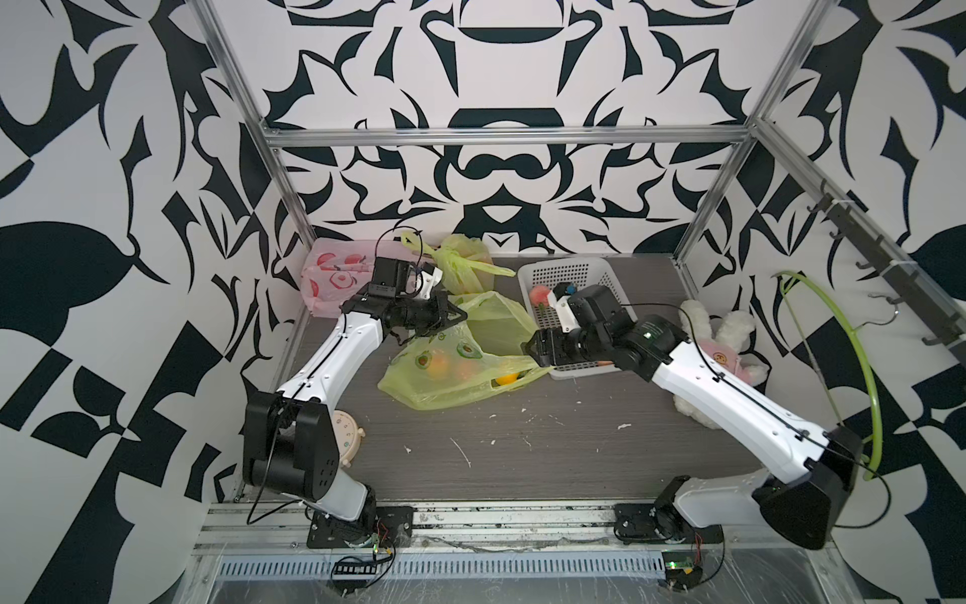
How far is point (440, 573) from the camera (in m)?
0.706
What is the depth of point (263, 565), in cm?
71.2
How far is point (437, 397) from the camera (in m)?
0.852
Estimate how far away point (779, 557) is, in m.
0.720
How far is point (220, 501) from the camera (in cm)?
80.9
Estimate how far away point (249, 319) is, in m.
0.923
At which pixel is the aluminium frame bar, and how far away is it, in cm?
(445, 136), 95.9 cm
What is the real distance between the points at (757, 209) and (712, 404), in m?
0.700
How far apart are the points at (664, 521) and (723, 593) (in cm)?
18.5
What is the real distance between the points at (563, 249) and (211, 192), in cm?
95.4
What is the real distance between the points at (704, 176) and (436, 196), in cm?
74.6
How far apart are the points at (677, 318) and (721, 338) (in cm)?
10.9
